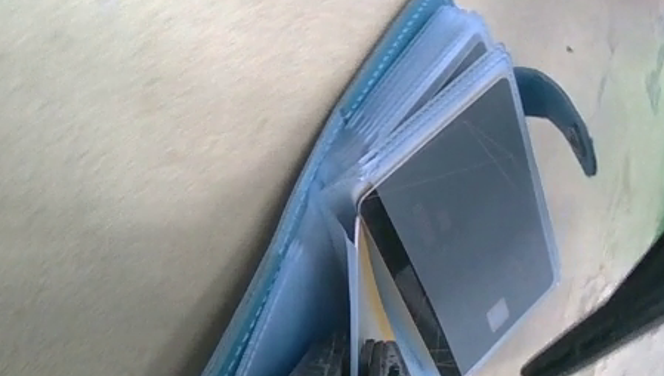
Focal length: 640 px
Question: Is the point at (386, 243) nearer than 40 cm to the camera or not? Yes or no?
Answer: Yes.

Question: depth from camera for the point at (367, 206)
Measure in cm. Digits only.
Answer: 15.0

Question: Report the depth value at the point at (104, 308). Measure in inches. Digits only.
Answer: 5.0

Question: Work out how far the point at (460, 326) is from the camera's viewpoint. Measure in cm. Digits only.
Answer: 18.4

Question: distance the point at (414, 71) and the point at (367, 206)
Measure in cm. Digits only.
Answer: 4.1

